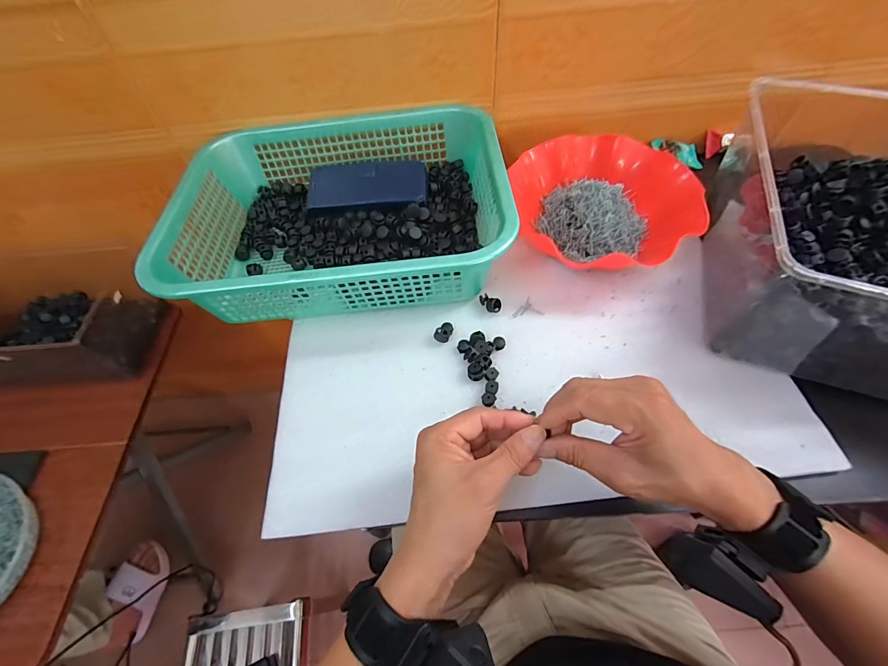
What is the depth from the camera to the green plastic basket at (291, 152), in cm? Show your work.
Edges: (135, 261), (519, 220)
True size parallel to the image plane ≈ 47.5 cm
Size in the image = √((519 − 135)² + (261 − 220)²) = 386 px
Focal length ≈ 390 px
Depth = focal length × true size / size in the image = 390 × 47.5 / 386 = 48.0 cm
